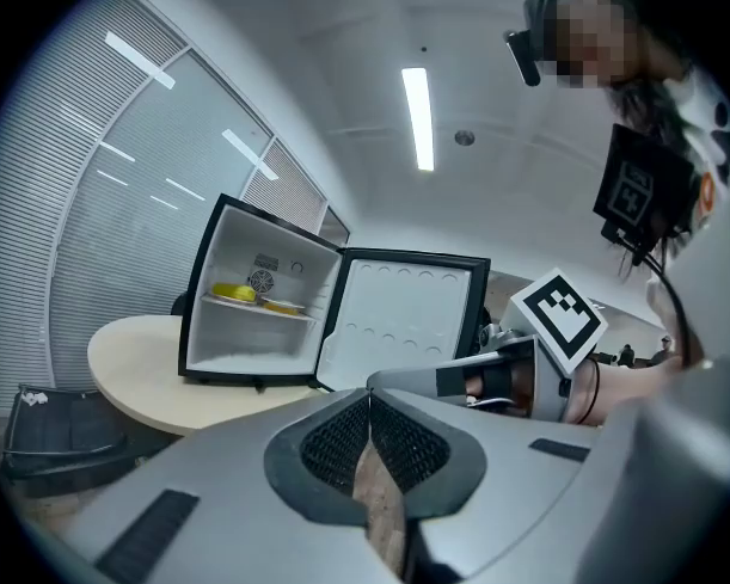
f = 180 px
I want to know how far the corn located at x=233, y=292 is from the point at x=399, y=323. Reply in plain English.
Best guess: 46.9 centimeters.

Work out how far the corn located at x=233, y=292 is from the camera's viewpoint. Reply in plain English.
The depth is 44.8 centimeters.

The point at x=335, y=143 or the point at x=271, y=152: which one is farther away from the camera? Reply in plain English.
Farther: the point at x=335, y=143

